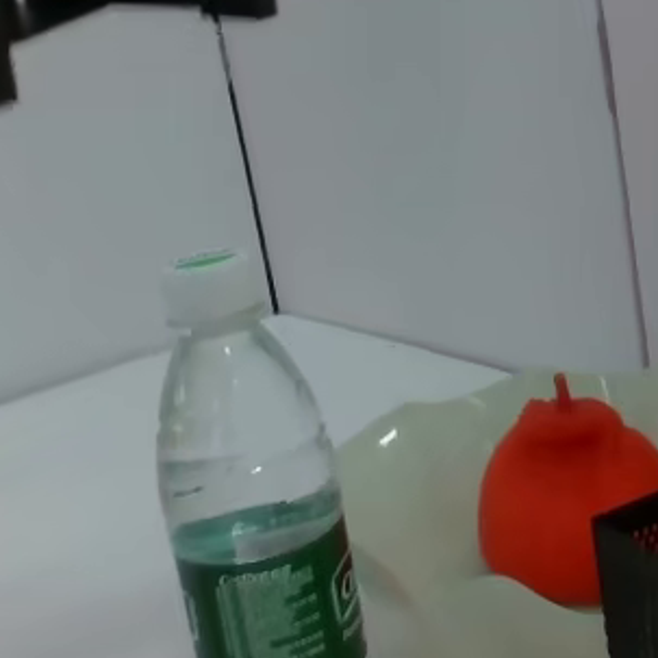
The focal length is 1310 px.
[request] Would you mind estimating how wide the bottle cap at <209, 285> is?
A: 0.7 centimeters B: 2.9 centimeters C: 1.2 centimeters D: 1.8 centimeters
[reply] B
